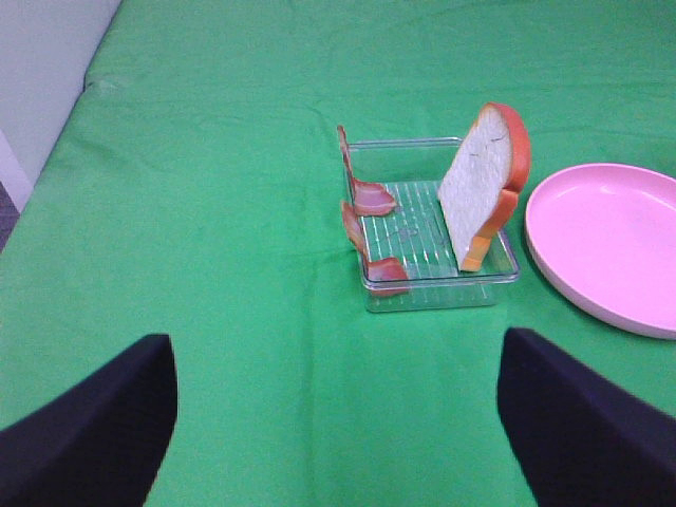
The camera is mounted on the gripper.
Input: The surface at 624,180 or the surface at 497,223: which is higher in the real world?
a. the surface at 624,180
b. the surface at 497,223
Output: b
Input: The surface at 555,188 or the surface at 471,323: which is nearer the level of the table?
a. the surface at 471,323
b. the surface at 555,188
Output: a
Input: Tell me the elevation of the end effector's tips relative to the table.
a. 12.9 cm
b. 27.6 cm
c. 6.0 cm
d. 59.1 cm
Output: b
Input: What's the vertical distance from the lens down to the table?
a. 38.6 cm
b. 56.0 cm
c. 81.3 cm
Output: a
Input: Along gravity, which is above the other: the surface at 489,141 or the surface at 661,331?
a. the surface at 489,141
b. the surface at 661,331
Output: a
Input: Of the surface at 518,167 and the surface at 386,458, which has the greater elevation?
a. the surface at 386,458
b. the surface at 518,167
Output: b
